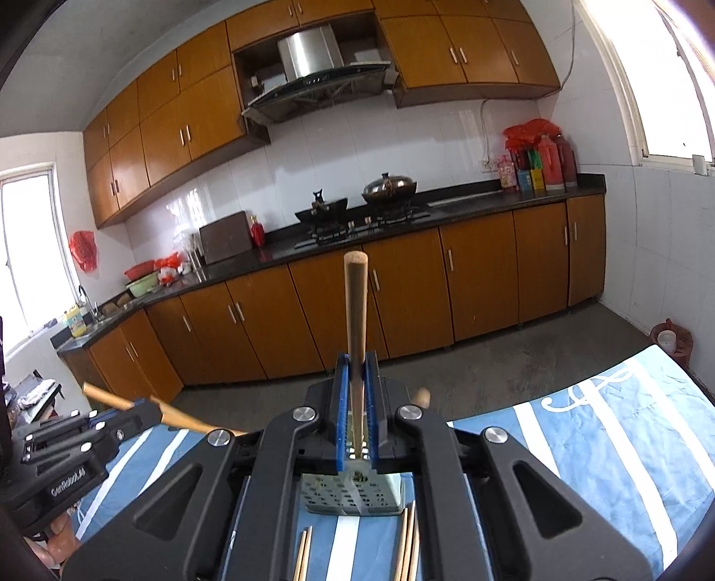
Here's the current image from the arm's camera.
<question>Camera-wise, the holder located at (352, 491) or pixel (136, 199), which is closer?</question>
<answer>The holder located at (352, 491).</answer>
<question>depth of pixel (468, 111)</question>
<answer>About 1.51 meters.</answer>
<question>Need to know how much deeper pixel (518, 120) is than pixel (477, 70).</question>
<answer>About 0.38 meters.</answer>
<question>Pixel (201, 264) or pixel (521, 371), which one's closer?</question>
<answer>Pixel (521, 371).</answer>
